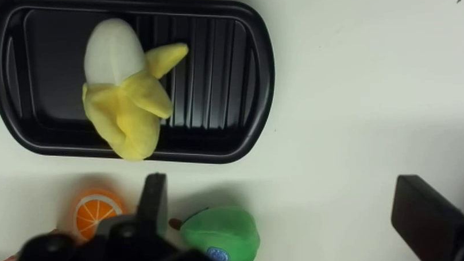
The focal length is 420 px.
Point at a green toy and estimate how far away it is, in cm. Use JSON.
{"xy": [219, 230], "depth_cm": 41.6}
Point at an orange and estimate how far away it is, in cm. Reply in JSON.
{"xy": [96, 206], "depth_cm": 42.8}
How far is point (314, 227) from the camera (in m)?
0.475
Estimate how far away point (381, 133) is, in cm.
43.0
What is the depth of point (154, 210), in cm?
12.8
